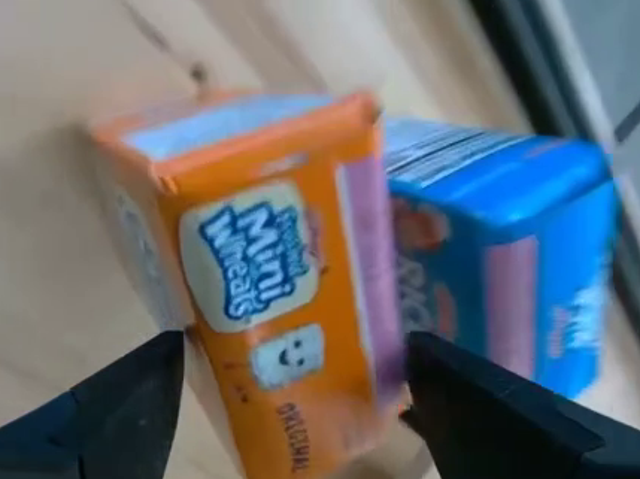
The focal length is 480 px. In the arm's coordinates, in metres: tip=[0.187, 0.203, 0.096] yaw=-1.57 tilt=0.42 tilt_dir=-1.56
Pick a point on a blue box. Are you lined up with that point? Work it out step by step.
Blue box: at (502, 245)
Spot straight below the gripper: (302, 355)
Error right in the image ≈ 0.041 m
Error up in the image ≈ 0.025 m
Image right, in the arm's axes = (cos(yaw), sin(yaw)) = (cos(-1.57), sin(-1.57)) = (0.001, -1.000)
Image up, in the arm's axes = (-sin(yaw), cos(yaw)) = (1.000, 0.001)
Move = error right × image right + error up × image up = 0.041 × (0.001, -1.000) + 0.025 × (1.000, 0.001) = (0.025, -0.041) m
Target = tip + move = (0.187, 0.203) + (0.025, -0.041) = (0.212, 0.162) m
Length of the move = √(0.025² + (-0.041)²) = 0.048 m
Lined up (within 0.02 m)? 0.048 ≥ 0.02, so no
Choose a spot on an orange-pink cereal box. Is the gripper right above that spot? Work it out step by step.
Orange-pink cereal box: at (263, 282)
Spot straight below the gripper: (302, 355)
Error right in the image ≈ -0.015 m
Error up in the image ≈ 0.024 m
Image right, in the arm's axes = (cos(yaw), sin(yaw)) = (cos(-1.57), sin(-1.57)) = (0.001, -1.000)
Image up, in the arm's axes = (-sin(yaw), cos(yaw)) = (1.000, 0.001)
Move = error right × image right + error up × image up = -0.015 × (0.001, -1.000) + 0.024 × (1.000, 0.001) = (0.024, 0.015) m
Target = tip + move = (0.187, 0.203) + (0.024, 0.015) = (0.211, 0.218) m
Length of the move = √(0.024² + 0.015²) = 0.028 m
Lined up (within 0.02 m)? 0.028 ≥ 0.02, so no
